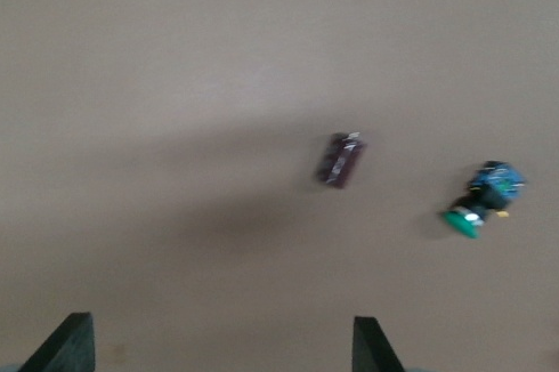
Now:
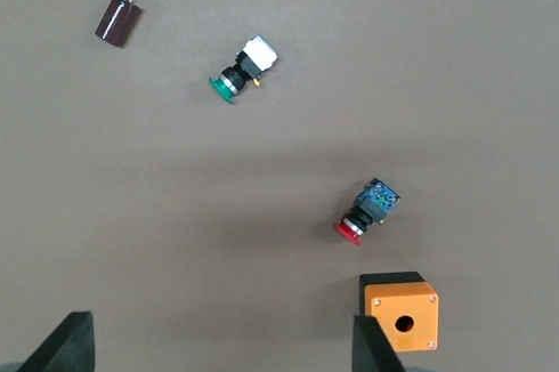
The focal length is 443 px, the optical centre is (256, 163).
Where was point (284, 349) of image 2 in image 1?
out of view
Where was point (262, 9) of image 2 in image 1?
[492, 132]
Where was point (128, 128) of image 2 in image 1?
[348, 274]
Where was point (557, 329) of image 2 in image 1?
out of view
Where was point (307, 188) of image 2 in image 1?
[546, 315]
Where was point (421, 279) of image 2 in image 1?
out of view
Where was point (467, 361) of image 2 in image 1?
out of view
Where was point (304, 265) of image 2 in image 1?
out of view
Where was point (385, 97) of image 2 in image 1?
out of view
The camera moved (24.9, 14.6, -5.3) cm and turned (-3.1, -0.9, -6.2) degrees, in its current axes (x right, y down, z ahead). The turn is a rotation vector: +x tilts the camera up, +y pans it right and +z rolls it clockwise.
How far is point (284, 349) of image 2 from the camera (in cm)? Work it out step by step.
In image 1: out of view, so can't triangulate
Estimated depth: about 58.7 cm
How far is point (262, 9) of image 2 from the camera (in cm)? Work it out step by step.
In image 1: (492, 132)
Lens distortion: small
Without the rotation = (492, 132) rotated by (3.1, 0.9, 6.2) degrees = (505, 134)
Shift in x = 505 - 262 = 243 px
Pixels from centre = 505 - 256 = 249 px
Depth = (focal length * move right - pixels from centre * move ahead) / shift = (443 * 24.9 - 249 * (-5.3)) / 243 = (11030.7 - (-1319.7)) / 243 = 12350.4 / 243 = 50.8 cm
